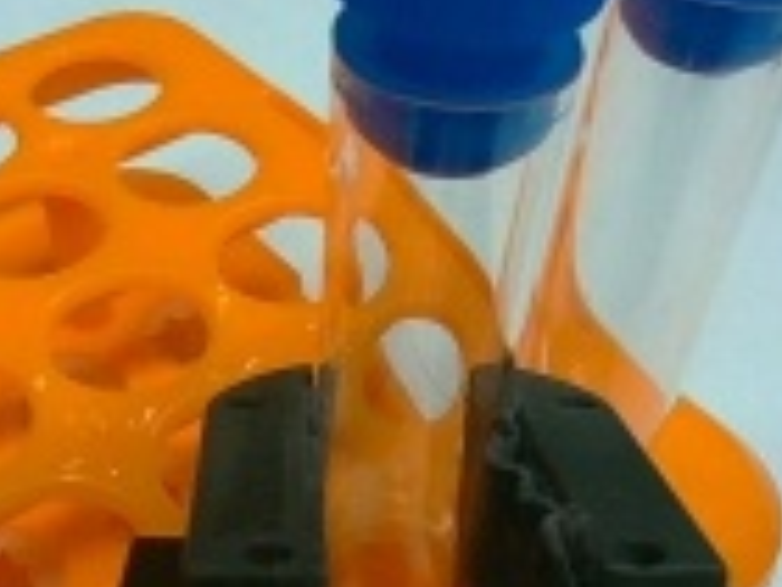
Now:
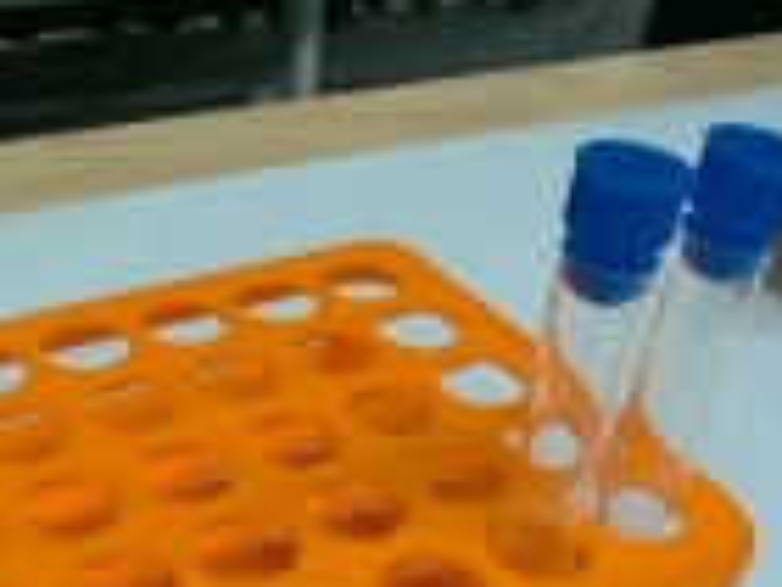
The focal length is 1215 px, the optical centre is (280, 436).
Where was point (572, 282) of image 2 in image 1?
[370, 125]
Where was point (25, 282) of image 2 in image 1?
out of view
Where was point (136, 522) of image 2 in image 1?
out of view
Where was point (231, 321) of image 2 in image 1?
out of view
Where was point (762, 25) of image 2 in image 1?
out of view
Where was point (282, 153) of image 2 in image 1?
out of view
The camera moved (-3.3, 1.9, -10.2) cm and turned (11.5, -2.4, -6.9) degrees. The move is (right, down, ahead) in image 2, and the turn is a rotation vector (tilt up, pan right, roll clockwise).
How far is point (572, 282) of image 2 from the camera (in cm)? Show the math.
Same point in image 1: (370, 125)
Lens distortion: small
With the camera's turn undone = (370, 125) rotated by (-11.5, 2.4, 6.9) degrees = (439, 390)
Parallax in x = 439 - 572 = -133 px
Pixels from centre = 439 - 280 = 159 px
Depth = (focal length * move right - pixels from centre * move ahead) / parallax = (1215 * (-3.3) - 159 * (-10.2)) / (-133) = (-4009.5 - (-1621.8)) / (-133) = -2387.7 / (-133) = 18.0 cm
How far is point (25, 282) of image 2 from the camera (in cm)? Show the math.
Same point in image 1: out of view, so can't triangulate
Depth by eye: about 36.3 cm
